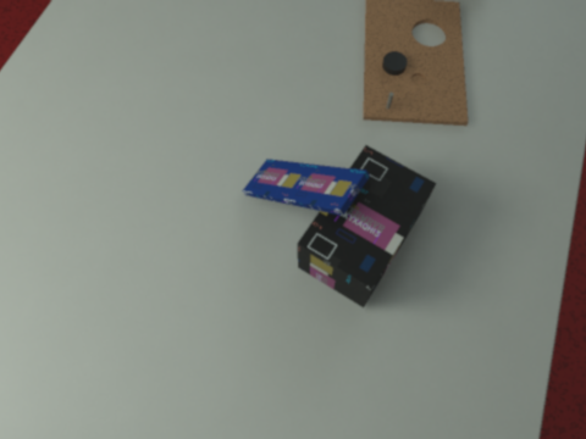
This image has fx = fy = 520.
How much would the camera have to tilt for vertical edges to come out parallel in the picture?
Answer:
67°.
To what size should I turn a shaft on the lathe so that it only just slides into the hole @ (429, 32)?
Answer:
2.0 in.
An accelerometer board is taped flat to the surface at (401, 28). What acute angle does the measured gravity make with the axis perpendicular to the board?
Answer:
0°.
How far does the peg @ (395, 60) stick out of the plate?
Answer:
0.4 in.
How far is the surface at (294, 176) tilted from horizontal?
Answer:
38°.
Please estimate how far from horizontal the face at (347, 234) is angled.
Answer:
0°.
